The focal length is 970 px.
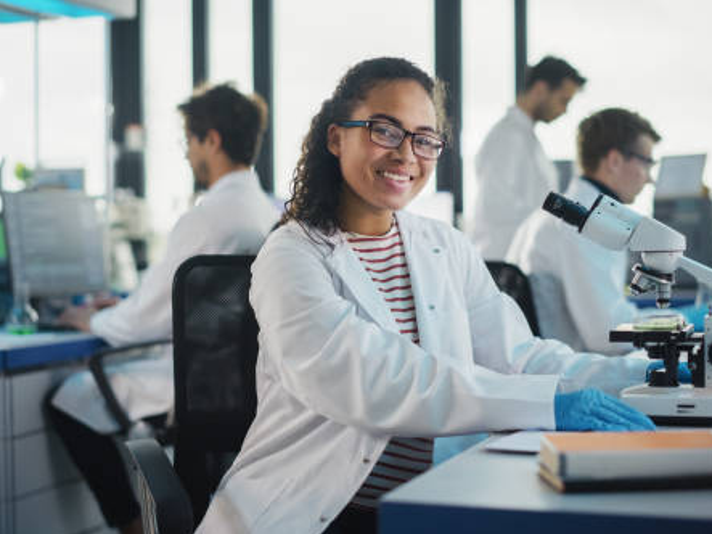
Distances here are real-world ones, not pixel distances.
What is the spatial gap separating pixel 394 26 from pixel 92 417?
3.94 metres

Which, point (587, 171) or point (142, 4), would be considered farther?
point (142, 4)

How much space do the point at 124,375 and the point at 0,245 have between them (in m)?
0.83

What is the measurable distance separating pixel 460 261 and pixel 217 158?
51.1 inches

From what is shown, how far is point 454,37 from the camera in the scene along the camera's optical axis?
19.1 feet

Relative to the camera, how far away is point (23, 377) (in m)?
2.77

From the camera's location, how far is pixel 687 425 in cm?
158

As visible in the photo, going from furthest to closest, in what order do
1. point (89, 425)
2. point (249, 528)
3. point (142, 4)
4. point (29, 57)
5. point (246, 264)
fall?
point (142, 4), point (29, 57), point (89, 425), point (246, 264), point (249, 528)

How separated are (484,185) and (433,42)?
176 cm

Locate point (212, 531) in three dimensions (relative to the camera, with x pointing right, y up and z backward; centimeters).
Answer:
(-24, -44, -160)

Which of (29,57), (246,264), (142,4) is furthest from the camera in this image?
(142,4)

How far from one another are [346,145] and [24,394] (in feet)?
4.82

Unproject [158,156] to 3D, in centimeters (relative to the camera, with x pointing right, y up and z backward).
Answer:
(-142, 79, -693)

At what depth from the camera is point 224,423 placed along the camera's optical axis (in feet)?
6.22

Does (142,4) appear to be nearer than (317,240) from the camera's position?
No

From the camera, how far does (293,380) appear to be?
60.3 inches

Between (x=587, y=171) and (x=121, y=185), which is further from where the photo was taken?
(x=121, y=185)

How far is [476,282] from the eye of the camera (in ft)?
6.62

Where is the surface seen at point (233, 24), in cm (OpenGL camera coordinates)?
(-84, 167, -664)

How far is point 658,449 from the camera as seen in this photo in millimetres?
1069

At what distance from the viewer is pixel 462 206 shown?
578 cm

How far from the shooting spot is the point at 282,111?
647 cm

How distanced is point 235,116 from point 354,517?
170cm
